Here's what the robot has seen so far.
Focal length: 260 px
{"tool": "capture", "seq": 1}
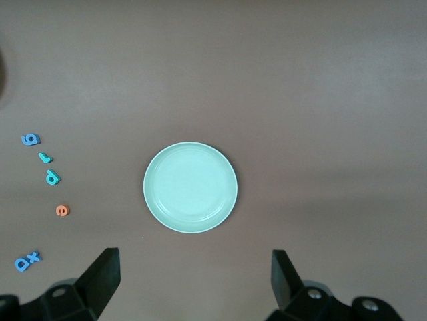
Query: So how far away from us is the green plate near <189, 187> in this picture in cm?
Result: 56.4 cm.
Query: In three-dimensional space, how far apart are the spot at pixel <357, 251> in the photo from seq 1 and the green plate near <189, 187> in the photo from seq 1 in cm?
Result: 40.5 cm.
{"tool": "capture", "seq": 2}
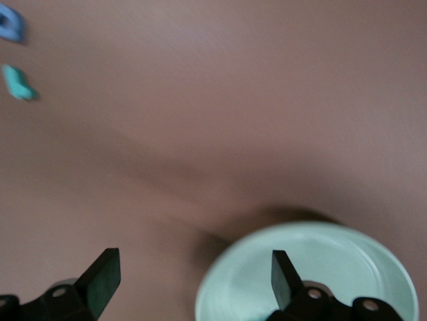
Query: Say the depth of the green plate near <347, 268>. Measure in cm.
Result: 24.0 cm.
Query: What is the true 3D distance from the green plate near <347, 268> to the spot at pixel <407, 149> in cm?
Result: 11.9 cm.
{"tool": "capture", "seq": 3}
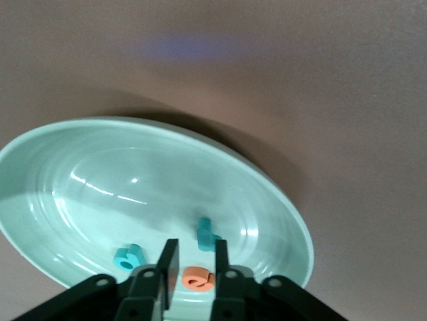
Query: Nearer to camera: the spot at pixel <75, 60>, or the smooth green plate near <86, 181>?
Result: The spot at pixel <75, 60>.
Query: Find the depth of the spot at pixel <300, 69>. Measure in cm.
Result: 10.7 cm.
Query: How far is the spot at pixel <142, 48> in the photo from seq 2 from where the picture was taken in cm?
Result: 21.0 cm.
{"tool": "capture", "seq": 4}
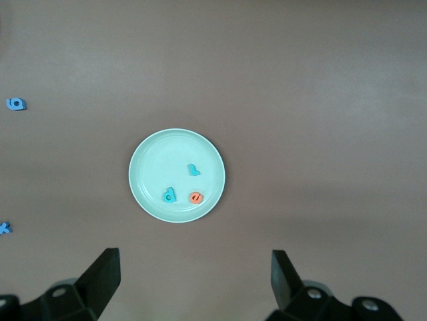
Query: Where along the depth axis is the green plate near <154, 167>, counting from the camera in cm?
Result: 54.6 cm.
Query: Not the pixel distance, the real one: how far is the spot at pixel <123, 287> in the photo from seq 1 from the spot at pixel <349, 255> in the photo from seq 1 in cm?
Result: 53.3 cm.
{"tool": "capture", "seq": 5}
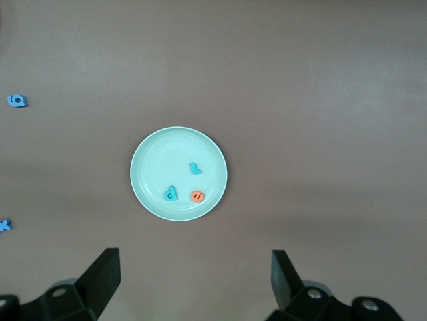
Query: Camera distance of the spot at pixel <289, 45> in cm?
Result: 50.7 cm.
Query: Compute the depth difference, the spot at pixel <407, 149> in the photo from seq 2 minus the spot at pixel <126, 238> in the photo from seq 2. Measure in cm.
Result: -4.2 cm.
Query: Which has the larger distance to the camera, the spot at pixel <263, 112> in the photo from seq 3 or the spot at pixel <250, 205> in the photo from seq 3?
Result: The spot at pixel <250, 205> in the photo from seq 3.
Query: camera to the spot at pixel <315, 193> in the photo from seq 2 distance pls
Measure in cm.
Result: 23.0 cm.
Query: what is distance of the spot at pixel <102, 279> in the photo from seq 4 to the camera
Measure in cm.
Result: 12.6 cm.
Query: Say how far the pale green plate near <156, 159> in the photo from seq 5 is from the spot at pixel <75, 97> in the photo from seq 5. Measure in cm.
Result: 20.9 cm.
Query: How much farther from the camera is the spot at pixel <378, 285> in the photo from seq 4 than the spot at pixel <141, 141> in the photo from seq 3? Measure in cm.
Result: 46.0 cm.
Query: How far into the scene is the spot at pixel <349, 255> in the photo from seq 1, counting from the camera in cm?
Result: 58.2 cm.
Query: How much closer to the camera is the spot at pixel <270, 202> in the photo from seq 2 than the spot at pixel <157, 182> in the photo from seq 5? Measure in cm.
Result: 31.5 cm.
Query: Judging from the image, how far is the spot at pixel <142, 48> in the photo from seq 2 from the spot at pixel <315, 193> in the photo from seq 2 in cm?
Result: 19.2 cm.
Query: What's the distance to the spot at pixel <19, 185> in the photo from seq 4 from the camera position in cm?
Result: 56.2 cm.
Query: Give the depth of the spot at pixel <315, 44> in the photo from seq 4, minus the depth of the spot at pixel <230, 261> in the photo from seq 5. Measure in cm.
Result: -7.7 cm.
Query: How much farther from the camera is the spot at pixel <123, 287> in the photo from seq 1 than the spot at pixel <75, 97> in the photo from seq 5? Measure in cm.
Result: 8.7 cm.
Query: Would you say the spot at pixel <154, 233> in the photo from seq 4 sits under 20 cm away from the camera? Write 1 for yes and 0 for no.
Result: 0
